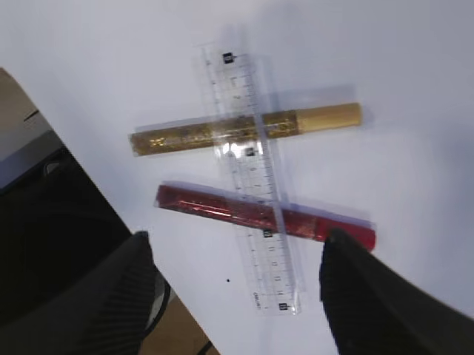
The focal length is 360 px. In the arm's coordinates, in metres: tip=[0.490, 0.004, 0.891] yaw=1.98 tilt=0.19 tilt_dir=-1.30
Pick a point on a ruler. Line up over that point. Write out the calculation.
Ruler: pixel (251, 178)
Going straight down, the gripper lands at: (261, 151)
Offset right in the picture ~ -0.005 m
Offset up in the picture ~ -0.019 m
Picture right, in the arm's axes = (cos(yaw), sin(yaw)) = (cos(1.98), sin(1.98)) = (-0.398, 0.917)
Picture up, in the arm's axes = (-sin(yaw), cos(yaw)) = (-0.917, -0.398)
Move = offset right * picture right + offset up * picture up = -0.005 * (-0.398, 0.917) + (-0.019) * (-0.917, -0.398) = (0.019, 0.003) m
Target = tip + move = (0.490, 0.004) + (0.019, 0.003) = (0.509, 0.007) m
Length of the move = sqrt(0.019**2 + 0.003**2) = 0.019 m
Lined up before moving (within 0.02 m)? 0.019 < 0.02, so yes
